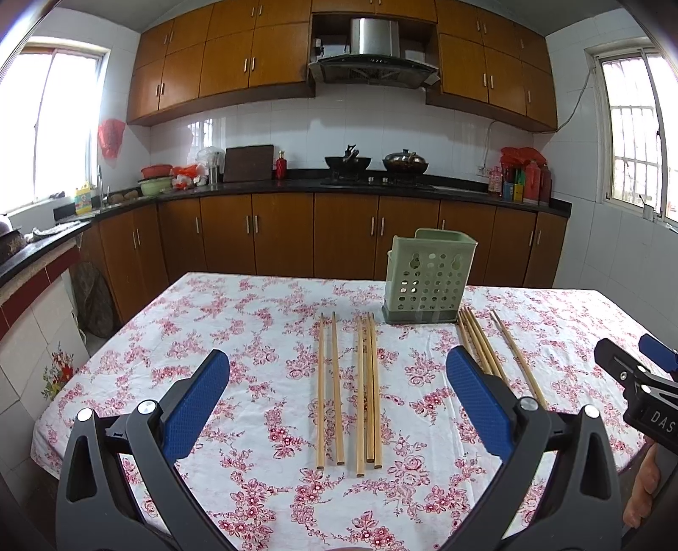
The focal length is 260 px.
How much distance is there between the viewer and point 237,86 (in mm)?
1356

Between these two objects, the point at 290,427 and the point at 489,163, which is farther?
the point at 489,163

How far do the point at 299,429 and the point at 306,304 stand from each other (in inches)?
9.93

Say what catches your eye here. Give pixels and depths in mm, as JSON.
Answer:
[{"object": "chopsticks", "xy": [369, 386], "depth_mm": 280}]

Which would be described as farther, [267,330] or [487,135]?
[487,135]

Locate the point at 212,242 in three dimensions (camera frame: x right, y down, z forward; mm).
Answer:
(-829, -217, 1584)

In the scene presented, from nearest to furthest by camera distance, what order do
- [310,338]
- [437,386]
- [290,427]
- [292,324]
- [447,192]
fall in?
[290,427]
[437,386]
[310,338]
[292,324]
[447,192]

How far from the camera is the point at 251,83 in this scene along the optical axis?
1.35 metres

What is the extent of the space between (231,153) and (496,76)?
2.18m

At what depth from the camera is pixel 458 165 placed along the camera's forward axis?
1.86m

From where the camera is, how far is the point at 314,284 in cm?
52.3

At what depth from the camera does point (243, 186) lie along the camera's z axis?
1581 millimetres

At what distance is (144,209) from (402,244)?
1757 millimetres

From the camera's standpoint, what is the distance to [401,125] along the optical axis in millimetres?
1773

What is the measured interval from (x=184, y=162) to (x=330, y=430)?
2470 mm

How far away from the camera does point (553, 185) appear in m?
1.54

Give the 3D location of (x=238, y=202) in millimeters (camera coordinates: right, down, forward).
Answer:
(-610, -446, 1483)

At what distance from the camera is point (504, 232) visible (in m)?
1.49
